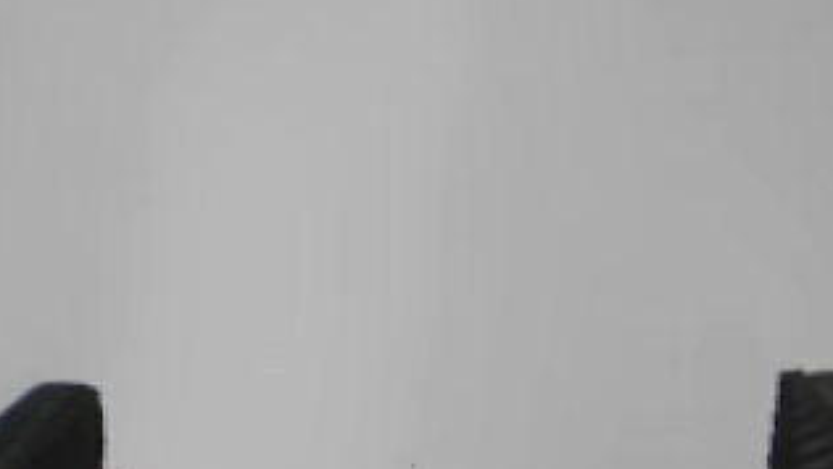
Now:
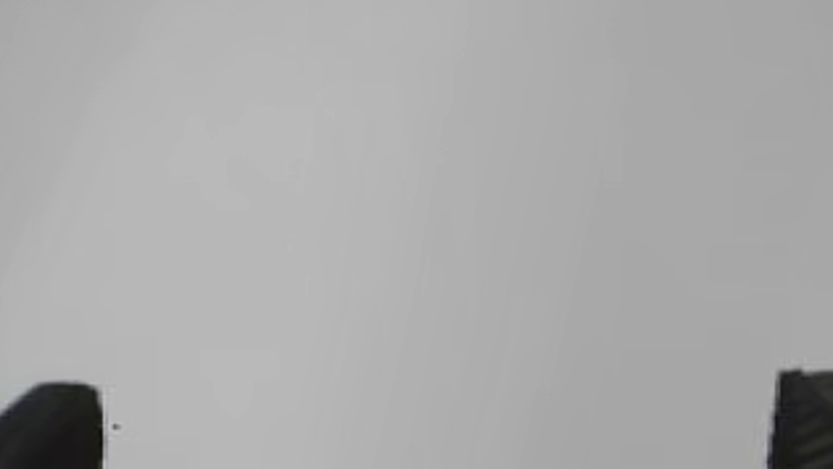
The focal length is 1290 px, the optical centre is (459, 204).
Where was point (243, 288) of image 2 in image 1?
[234, 336]
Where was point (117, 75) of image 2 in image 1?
[90, 159]
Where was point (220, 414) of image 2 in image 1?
[224, 456]
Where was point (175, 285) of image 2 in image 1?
[166, 341]
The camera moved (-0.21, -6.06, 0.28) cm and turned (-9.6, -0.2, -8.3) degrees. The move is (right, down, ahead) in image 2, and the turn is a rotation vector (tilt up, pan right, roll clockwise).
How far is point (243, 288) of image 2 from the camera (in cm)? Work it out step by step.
Match in image 1: (234, 336)
Lens distortion: small
Without the rotation = (234, 336) rotated by (9.6, 0.2, 8.3) degrees = (238, 87)
Shift in y = 87 - 288 = -201 px
Pixels from centre = 87 - 204 = -117 px
Depth = (focal length * move down - pixels from centre * move ahead) / shift = (1290 * (-6.06) - (-117) * 0.28) / (-201) = (-7817.4 - (-32.76)) / (-201) = -7784.64 / (-201) = 38.7 cm
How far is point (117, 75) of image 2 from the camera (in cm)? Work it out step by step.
Match in image 1: (90, 159)
Lens distortion: small
Without the rotation = (90, 159) rotated by (9.6, 0.2, 8.3) degrees = (113, -114)
Shift in y = -114 - 75 = -189 px
Pixels from centre = -114 - 204 = -318 px
Depth = (focal length * move down - pixels from centre * move ahead) / shift = (1290 * (-6.06) - (-318) * 0.28) / (-189) = (-7817.4 - (-89.04)) / (-189) = -7728.36 / (-189) = 40.9 cm
